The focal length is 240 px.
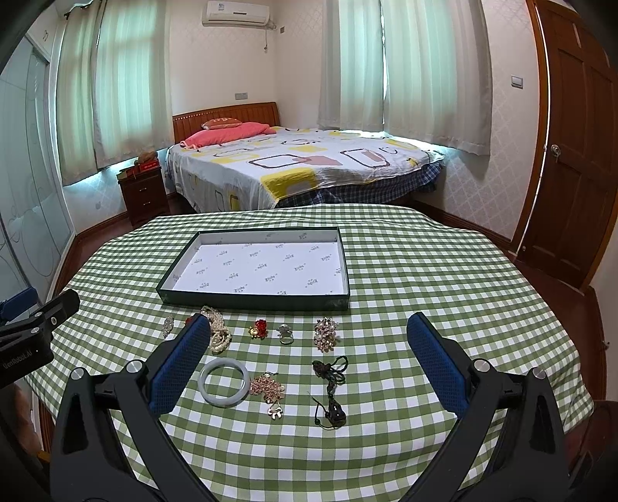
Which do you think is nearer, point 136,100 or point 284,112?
point 136,100

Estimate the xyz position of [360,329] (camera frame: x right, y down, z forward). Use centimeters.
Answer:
(7.5, 11.7, 32.9)

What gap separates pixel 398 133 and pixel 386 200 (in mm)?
826

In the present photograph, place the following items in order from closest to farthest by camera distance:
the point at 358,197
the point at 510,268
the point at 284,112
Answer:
the point at 510,268, the point at 358,197, the point at 284,112

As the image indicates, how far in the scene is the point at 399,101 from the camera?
1.494 m

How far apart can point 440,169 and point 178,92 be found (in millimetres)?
2698

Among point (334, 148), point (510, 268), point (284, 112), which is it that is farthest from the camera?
point (284, 112)

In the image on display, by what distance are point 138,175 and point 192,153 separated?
2.255 feet

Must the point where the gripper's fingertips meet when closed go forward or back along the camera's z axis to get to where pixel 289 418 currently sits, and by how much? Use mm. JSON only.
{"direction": "forward", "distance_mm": 90}

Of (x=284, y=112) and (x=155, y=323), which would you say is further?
(x=284, y=112)

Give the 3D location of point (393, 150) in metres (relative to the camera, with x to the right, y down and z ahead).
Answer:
(0.533, -0.631, 1.363)

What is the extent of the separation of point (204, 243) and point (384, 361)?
46.6 centimetres

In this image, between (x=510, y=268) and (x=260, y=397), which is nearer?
(x=260, y=397)

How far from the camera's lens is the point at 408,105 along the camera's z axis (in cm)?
145.5

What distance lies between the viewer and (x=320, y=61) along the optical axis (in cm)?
193.0

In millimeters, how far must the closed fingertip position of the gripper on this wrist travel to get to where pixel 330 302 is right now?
226

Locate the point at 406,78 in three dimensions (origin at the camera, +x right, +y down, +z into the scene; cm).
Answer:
(73.3, -129.1, 135.4)

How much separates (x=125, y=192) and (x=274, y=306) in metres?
2.239

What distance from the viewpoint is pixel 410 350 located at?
0.289 metres

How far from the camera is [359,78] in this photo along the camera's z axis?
5.428 ft

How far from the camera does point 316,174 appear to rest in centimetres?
86.2

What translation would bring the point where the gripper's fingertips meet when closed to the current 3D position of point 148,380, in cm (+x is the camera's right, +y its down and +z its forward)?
(-5.6, 0.8, -7.1)

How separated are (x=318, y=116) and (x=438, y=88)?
53.61 inches

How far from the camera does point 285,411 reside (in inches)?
8.94

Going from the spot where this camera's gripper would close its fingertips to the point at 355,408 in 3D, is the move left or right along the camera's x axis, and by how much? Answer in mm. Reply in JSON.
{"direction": "right", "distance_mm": 52}

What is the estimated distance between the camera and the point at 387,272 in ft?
1.427

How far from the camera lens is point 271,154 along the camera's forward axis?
1142 mm
